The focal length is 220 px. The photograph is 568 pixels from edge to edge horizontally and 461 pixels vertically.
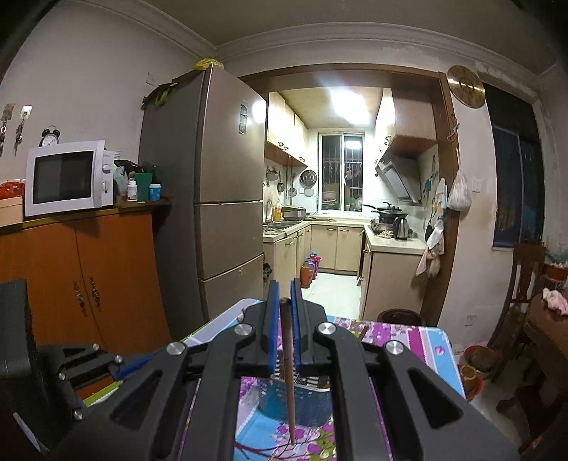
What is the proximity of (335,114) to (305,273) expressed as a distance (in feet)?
7.382

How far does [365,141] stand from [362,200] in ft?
3.334

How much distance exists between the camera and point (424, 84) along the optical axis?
1116mm

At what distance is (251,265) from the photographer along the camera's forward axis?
1.323 metres

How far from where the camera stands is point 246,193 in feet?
3.974

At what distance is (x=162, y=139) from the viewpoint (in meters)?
0.962

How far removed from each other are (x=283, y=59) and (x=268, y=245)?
1.585 m

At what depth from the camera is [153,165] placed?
987 mm

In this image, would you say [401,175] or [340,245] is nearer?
[401,175]

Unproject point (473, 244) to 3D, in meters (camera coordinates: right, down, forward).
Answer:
(1.290, 0.070, 1.084)

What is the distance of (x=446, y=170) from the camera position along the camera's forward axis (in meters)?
1.191

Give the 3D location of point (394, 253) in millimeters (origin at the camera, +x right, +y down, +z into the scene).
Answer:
(851, 143, 1550)

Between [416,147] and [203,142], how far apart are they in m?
1.802

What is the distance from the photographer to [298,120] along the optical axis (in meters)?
2.798

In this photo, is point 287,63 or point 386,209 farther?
point 386,209

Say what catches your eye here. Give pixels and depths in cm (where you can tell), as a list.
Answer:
- tall fridge (216, 198): 98.6 cm
- orange cabinet (82, 279)
- holder (302, 400): 28.6 cm
- microwave (65, 177)

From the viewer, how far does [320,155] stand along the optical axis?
3536 millimetres

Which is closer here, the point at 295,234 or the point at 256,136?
the point at 256,136
